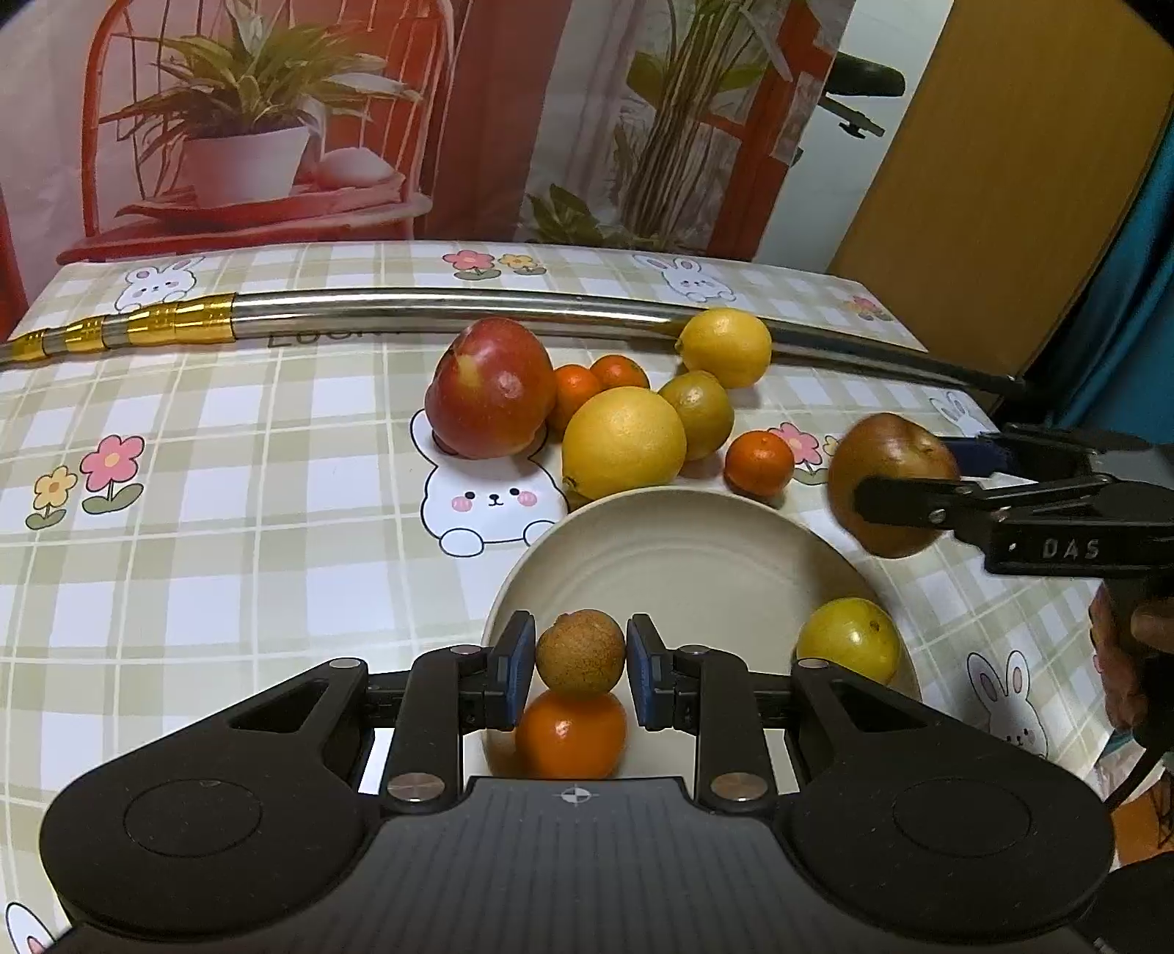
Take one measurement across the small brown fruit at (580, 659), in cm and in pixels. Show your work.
True size ≈ 2.5 cm
Edge pixels: (580, 610), (580, 697)
Size in the image = 697 − 610 = 87 px
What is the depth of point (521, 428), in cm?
24.9
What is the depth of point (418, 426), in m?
0.27
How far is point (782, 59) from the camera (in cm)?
50.9
